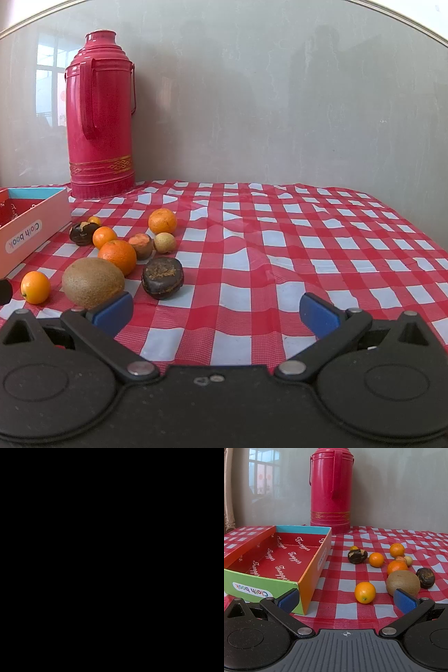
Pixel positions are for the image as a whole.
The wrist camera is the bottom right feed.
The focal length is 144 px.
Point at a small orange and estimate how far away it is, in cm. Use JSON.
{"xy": [365, 592], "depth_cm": 19.6}
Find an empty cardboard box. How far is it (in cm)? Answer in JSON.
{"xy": [307, 574], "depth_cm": 17.8}
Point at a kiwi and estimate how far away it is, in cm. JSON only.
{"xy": [403, 582], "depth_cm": 20.2}
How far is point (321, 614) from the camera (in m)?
0.183
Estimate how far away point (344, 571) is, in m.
0.289
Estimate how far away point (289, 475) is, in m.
0.526
